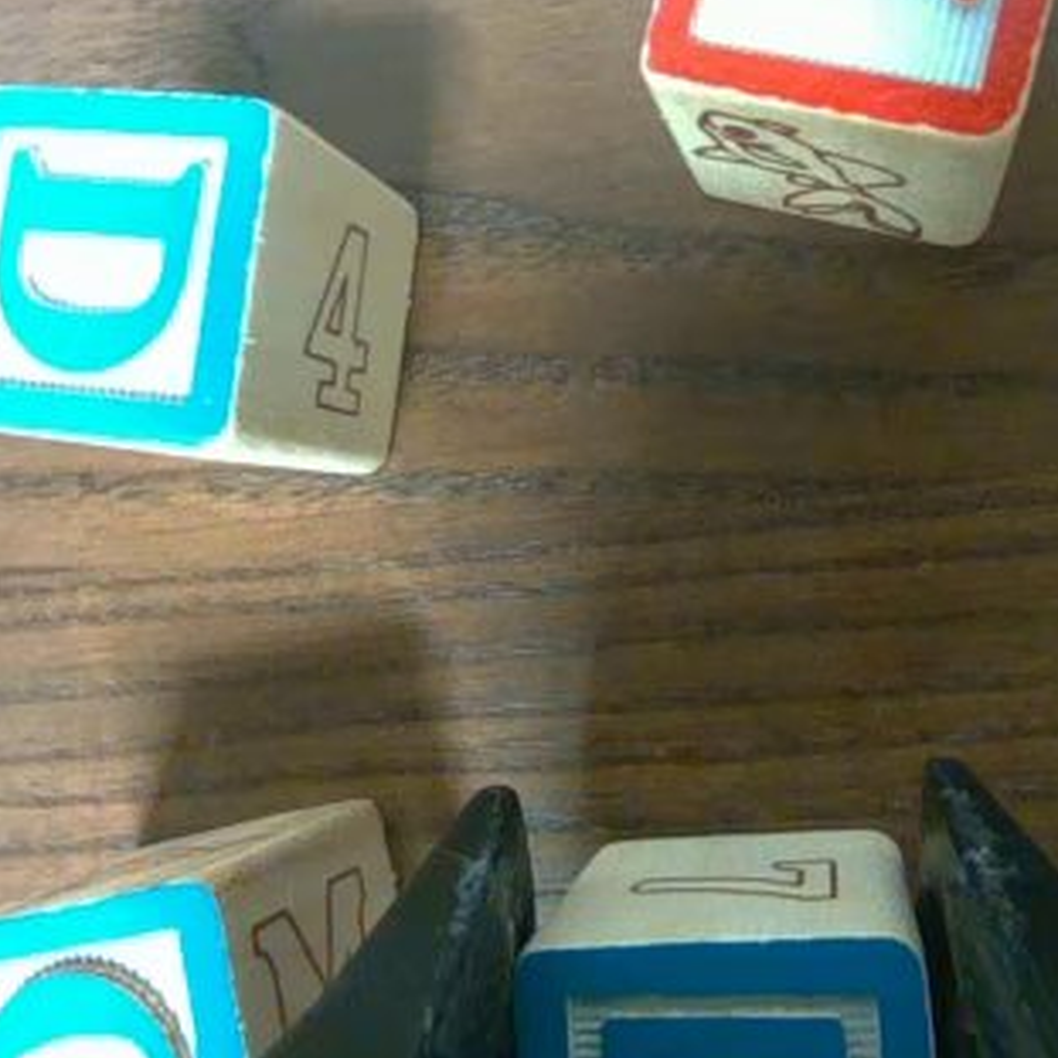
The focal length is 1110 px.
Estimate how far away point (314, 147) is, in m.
0.097
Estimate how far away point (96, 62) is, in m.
0.129
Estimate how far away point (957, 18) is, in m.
0.082
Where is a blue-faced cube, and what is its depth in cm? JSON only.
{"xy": [178, 256], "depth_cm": 9.1}
